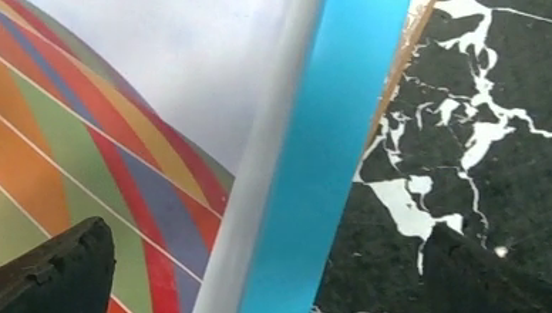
Tell me the distance between the camera and the spot at (232, 36).
around 16.1 cm

The spot at (148, 308) — depth?
around 19.5 cm

Quick check: how far is the spot at (53, 219) from the spot at (148, 308)?
around 4.2 cm

How distant is the spot at (23, 170) from the spot at (147, 36)?
around 5.1 cm

Along the viewing direction, how far away is the spot at (147, 36)?
around 15.7 cm

